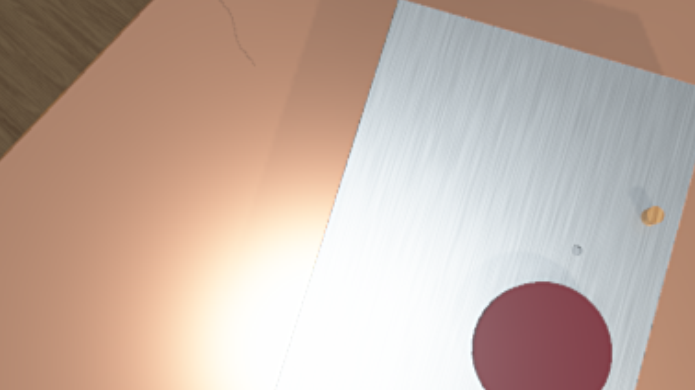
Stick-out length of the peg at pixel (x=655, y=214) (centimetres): 0.8
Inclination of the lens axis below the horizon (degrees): 81
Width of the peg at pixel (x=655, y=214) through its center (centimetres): 0.7
